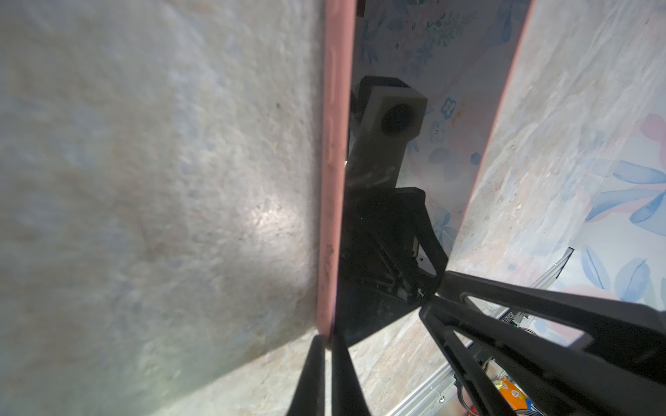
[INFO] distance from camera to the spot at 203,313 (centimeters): 7.0
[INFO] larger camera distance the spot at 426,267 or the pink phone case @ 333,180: spot at 426,267
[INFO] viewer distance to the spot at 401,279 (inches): 4.1
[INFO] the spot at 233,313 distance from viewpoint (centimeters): 7.6
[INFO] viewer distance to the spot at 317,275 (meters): 0.091
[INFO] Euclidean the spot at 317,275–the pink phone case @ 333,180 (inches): 1.5
